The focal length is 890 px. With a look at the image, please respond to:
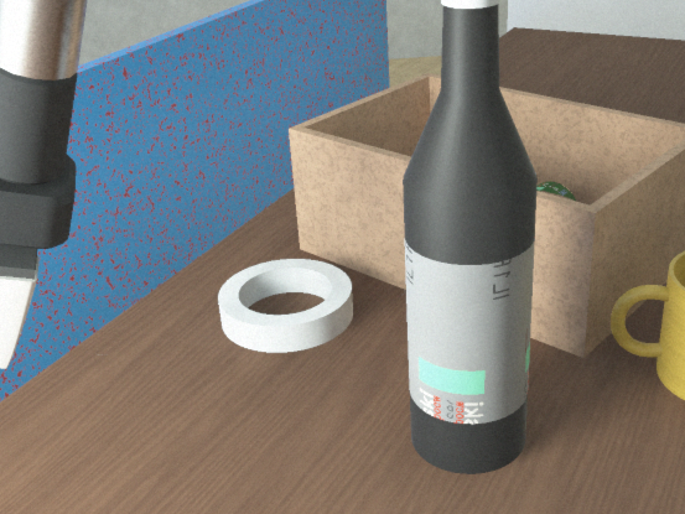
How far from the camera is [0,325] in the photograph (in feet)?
1.608

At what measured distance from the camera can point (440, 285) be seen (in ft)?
1.635

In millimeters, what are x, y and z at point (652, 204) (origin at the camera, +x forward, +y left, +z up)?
(674, -239, 40)

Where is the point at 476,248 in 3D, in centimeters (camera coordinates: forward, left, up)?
(48.1, -7.3, 0.5)

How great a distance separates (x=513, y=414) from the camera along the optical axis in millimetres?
545

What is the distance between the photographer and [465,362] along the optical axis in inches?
20.33

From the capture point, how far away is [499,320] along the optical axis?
0.505 meters

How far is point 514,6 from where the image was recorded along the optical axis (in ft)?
4.983

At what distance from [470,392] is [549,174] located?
0.378 meters

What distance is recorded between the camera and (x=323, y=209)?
797mm

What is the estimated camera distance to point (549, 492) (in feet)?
1.762

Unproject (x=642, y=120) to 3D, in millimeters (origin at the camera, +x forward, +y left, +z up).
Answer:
(758, -260, 118)

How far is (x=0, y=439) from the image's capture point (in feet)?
2.037

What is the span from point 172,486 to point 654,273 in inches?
16.37
